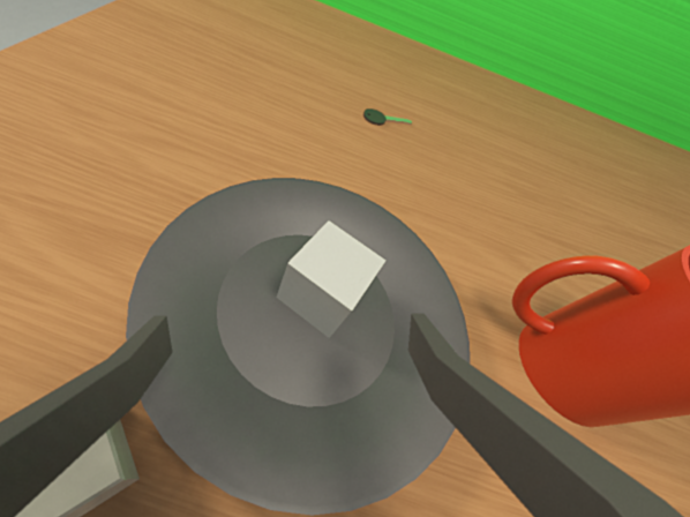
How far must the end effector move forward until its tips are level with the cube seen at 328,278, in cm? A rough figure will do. 5 cm
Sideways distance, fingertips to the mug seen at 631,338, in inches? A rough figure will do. right 7 in
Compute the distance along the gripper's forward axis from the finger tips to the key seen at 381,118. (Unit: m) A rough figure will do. 0.27 m
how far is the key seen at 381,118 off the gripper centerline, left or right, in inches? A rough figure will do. right 3 in
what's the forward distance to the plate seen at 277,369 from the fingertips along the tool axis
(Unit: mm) 37 mm
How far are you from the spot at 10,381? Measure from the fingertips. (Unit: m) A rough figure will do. 0.13 m
